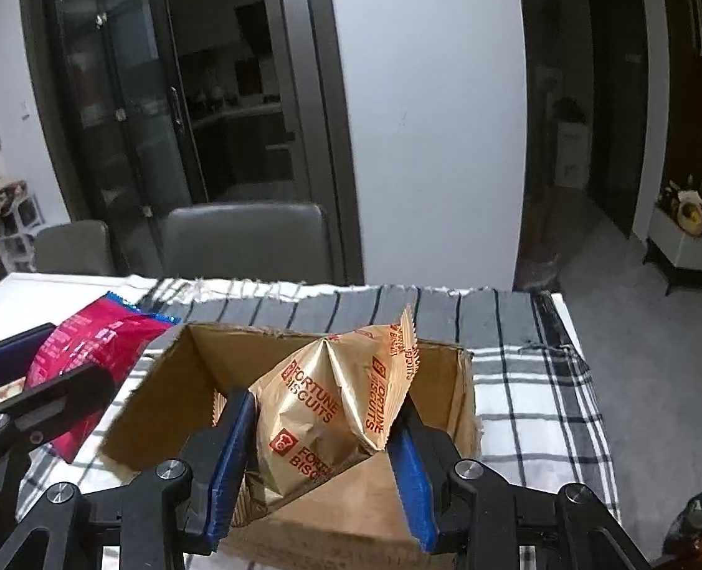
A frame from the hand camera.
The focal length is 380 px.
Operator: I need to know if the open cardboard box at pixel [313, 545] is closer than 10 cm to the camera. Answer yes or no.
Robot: No
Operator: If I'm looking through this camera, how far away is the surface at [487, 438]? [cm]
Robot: Its depth is about 35.5 cm.
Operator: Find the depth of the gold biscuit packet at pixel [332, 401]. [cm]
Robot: Estimated at 10.6 cm.
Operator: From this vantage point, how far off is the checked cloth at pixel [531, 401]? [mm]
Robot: 387 mm.
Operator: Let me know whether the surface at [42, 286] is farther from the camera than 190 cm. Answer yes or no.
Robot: No
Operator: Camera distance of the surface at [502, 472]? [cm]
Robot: Looks like 31.8 cm.
